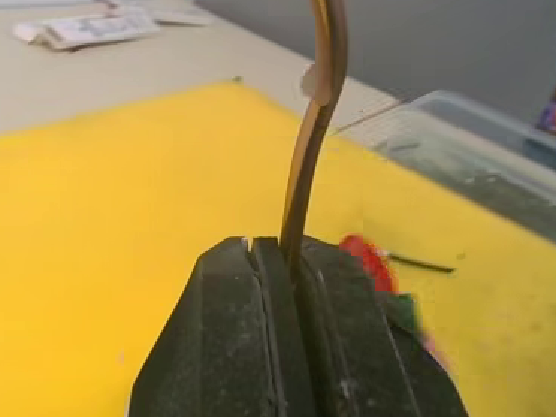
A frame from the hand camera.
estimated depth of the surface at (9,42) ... 0.566 metres
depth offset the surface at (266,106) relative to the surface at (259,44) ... -0.262 metres
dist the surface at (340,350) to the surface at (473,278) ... 0.372 metres
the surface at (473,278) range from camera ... 0.412 metres
